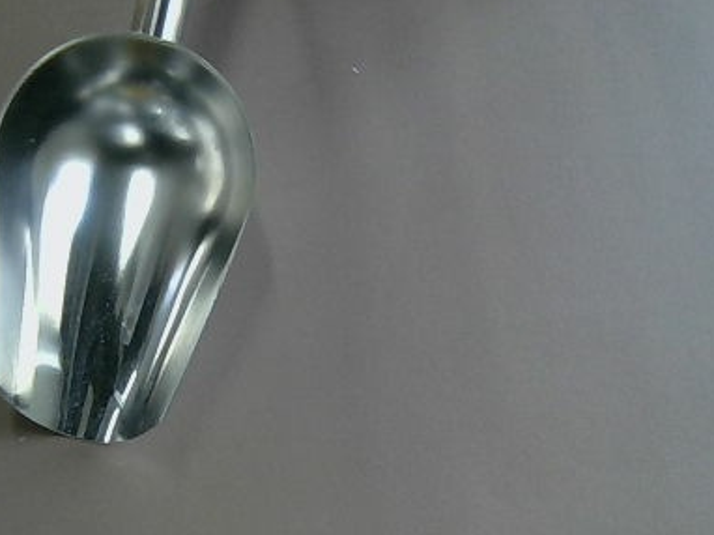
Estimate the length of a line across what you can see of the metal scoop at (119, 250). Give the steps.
Real span ≈ 15.0 cm
Opposite edges: (119, 34), (119, 440)
Apparent span = 440 − 34 = 406 px
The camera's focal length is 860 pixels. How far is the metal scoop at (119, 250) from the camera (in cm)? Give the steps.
Depth = focal length × real span ÷ apparent span = 860 × 15.0 ÷ 406 = 31.8 cm
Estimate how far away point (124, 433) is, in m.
0.335
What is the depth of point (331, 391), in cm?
34.4
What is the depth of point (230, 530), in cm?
33.6
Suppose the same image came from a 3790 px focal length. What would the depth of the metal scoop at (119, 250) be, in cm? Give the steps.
Depth = focal length × real span ÷ apparent span = 3790 × 15.0 ÷ 406 = 140.0 cm
